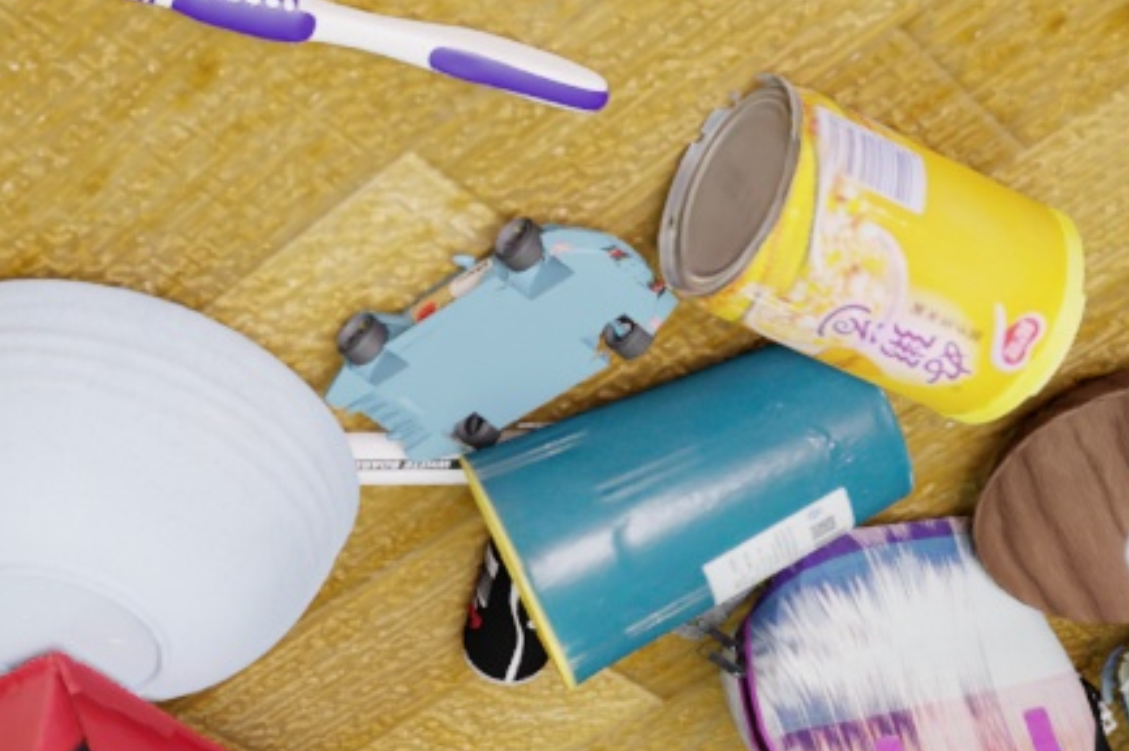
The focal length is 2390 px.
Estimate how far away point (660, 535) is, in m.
0.683
